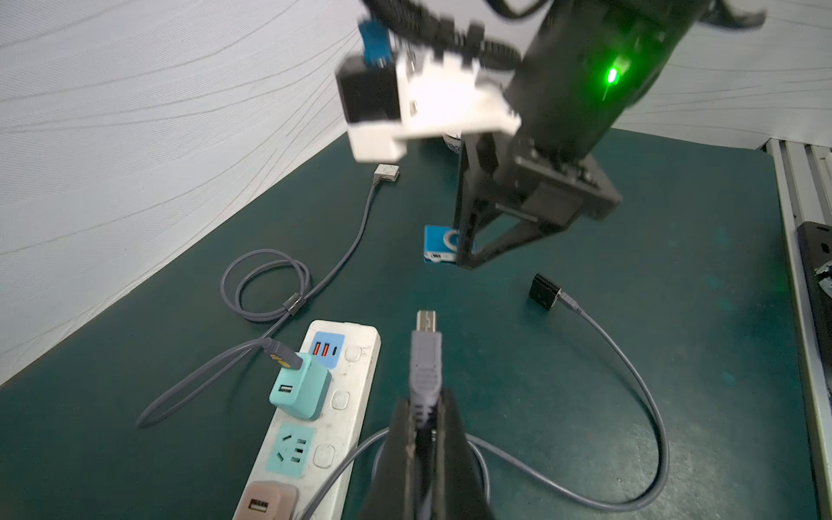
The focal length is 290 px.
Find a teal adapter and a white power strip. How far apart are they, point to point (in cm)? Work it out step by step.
Teal adapter: pixel (299, 391), depth ≈ 23.2 cm
White power strip: pixel (333, 430), depth ≈ 25.3 cm
Difference in the image plane ≈ 4.7 cm
Depth difference = 25.3 − 23.2 = 2.1 cm
Straight-line distance = √(difference in the image plane² + depth difference²) = √(4.7² + 2.1²) = 5.1 cm
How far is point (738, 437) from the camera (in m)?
0.247
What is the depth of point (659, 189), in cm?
44.0
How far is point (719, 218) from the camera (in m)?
0.393
